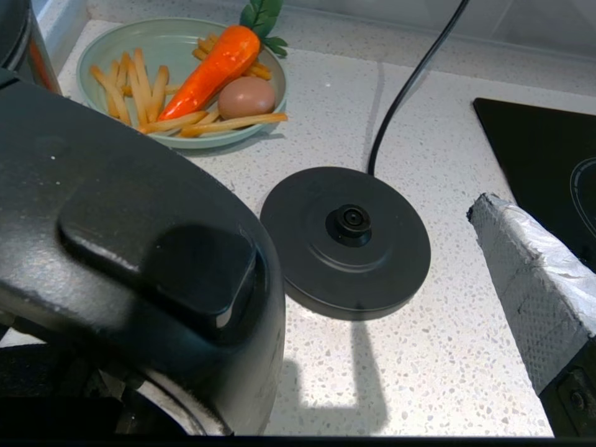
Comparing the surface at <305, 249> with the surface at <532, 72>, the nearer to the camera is the surface at <305, 249>.
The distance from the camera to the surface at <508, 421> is 27.2 cm.
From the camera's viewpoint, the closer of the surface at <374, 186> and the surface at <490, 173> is the surface at <374, 186>.
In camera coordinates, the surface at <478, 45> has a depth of 52.3 cm.
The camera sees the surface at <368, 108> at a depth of 45.2 cm.
